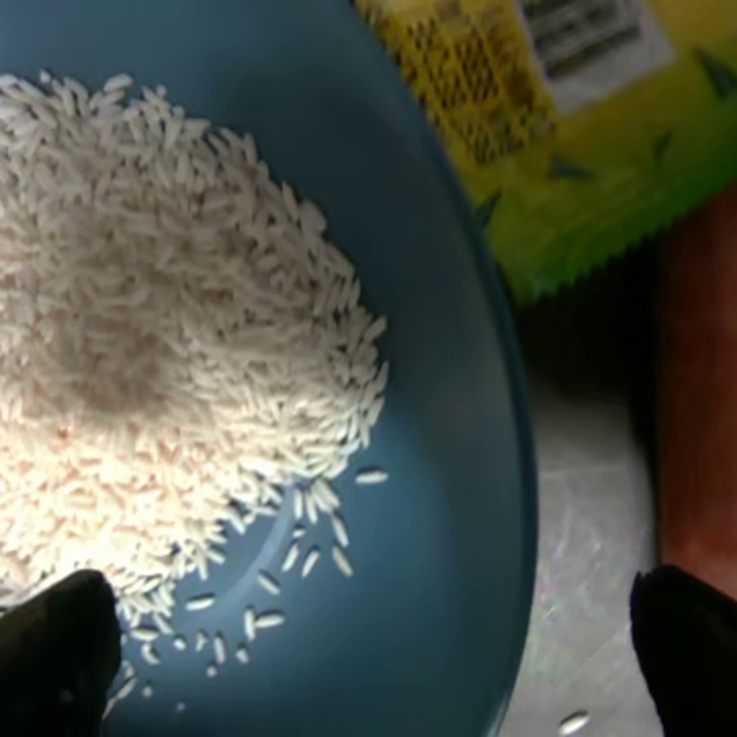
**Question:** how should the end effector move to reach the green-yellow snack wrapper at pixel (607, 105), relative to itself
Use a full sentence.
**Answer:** In the end effector's own frame, reaching the green-yellow snack wrapper takes a move of 1.2 inches right, 2.6 inches up and 0.8 inches forward.

